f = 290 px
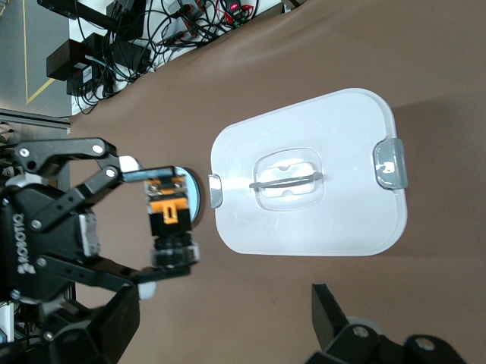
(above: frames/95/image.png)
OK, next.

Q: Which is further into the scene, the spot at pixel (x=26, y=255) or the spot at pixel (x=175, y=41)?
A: The spot at pixel (x=175, y=41).
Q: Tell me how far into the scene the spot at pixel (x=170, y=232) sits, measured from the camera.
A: About 21.3 centimeters.
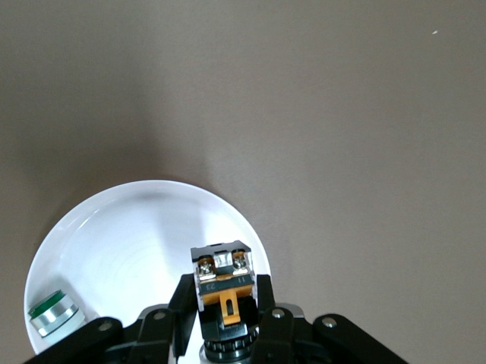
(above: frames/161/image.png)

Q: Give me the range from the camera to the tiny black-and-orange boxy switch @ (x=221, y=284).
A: About 13.8 centimeters.
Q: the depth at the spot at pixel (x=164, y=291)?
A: About 23.4 centimeters.
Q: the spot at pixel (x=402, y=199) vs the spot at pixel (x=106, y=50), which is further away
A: The spot at pixel (x=402, y=199).
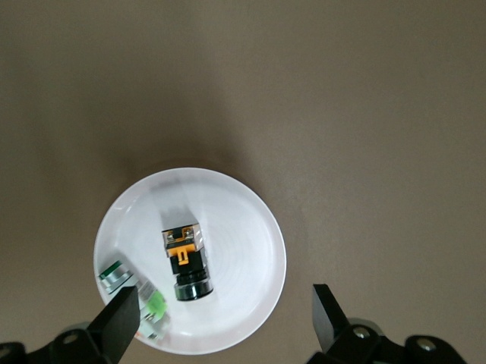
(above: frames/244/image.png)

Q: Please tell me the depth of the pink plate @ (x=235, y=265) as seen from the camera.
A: About 29.0 centimeters.
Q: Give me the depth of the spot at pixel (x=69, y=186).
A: About 28.9 centimeters.
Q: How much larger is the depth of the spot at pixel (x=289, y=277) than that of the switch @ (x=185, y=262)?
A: About 4.4 centimeters.
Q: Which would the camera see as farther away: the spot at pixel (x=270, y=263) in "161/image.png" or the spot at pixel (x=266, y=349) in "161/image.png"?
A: The spot at pixel (x=270, y=263) in "161/image.png".
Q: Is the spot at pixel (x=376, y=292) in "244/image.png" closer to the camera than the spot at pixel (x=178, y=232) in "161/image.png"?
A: No.
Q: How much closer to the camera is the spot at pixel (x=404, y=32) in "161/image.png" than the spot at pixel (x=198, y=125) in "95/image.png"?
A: 54.9 centimeters.
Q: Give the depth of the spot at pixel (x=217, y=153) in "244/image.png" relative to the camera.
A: About 28.8 centimeters.
